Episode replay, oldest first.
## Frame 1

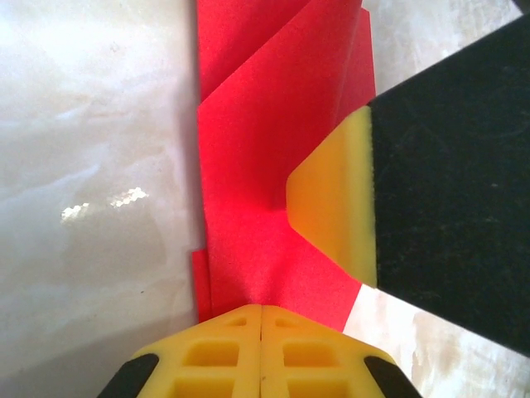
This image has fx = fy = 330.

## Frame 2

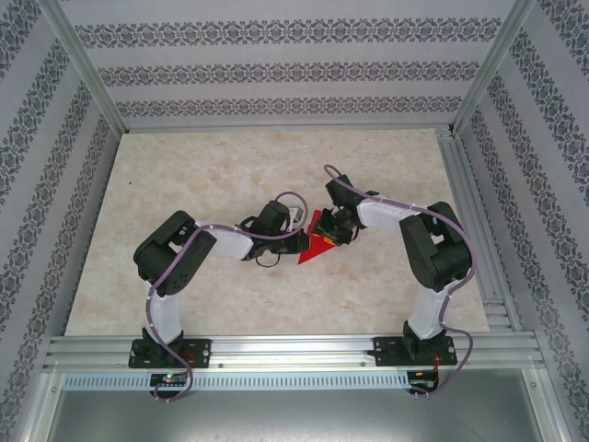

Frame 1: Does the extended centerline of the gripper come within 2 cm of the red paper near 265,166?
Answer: no
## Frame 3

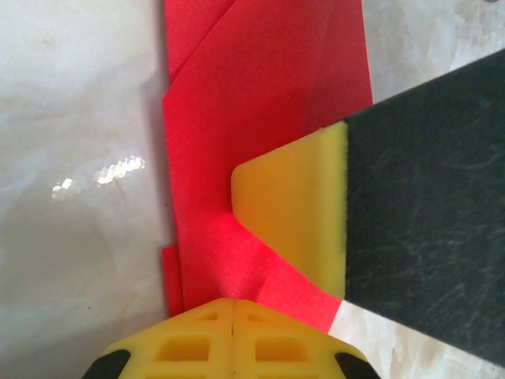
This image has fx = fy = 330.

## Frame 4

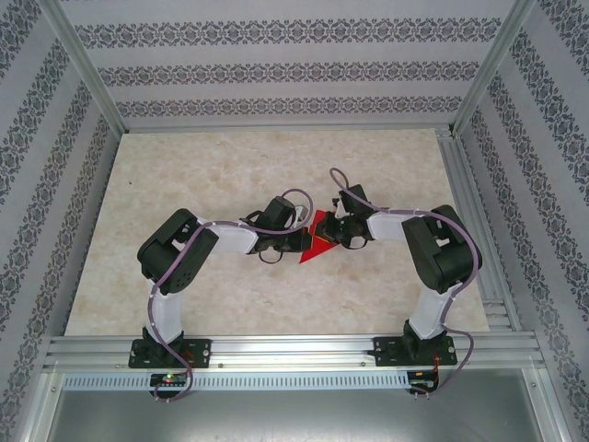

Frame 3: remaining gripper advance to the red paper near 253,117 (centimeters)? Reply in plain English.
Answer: Something like 3.0 cm.
